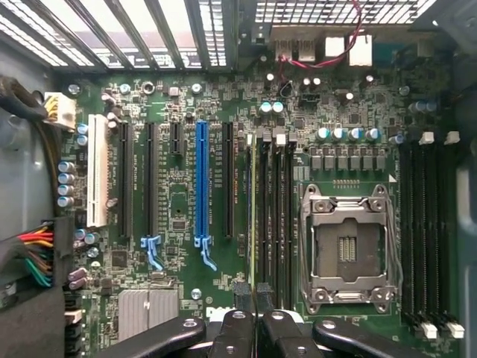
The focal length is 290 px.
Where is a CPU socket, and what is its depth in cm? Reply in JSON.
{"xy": [348, 247], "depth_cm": 23.4}
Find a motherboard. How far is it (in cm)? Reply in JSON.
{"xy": [297, 180], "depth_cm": 23.7}
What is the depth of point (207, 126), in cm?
23.1
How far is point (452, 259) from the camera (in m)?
0.235
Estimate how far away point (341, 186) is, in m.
0.238
